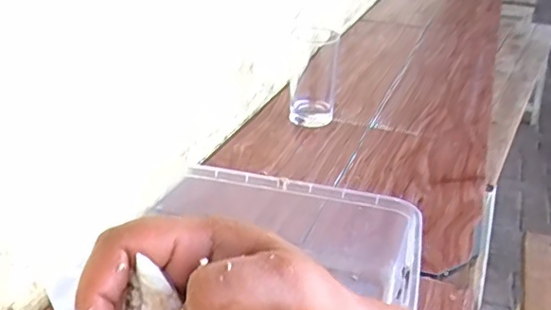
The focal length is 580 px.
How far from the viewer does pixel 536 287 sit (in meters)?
0.944

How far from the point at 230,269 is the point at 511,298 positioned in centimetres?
157.2

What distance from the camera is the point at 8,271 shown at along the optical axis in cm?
41.1

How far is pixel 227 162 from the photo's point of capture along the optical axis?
676 millimetres

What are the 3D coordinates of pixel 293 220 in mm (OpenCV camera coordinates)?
(17, 62, 547)

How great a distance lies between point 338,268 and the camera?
19.19 inches

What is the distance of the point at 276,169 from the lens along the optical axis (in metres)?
0.674

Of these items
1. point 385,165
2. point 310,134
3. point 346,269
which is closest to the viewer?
point 346,269

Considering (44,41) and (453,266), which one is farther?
(44,41)

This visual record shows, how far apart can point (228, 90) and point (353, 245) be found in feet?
1.070

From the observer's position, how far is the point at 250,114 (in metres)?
0.795

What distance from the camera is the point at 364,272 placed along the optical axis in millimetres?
481

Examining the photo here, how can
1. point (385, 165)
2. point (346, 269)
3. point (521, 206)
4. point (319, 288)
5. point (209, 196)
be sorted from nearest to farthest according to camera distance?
point (319, 288)
point (346, 269)
point (209, 196)
point (385, 165)
point (521, 206)

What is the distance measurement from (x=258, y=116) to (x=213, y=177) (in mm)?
333

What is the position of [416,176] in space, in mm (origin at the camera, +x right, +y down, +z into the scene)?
(158, 24, 650)

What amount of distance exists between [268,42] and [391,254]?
1.504 feet

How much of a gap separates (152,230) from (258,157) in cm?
46.1

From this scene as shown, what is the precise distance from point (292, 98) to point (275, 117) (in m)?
0.035

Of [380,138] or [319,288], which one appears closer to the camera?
[319,288]

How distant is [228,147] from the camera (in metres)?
0.698

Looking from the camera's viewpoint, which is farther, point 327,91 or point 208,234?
point 327,91

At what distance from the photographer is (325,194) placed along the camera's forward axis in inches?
18.60

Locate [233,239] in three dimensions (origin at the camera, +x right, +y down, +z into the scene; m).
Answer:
(-0.018, 0.036, 0.245)
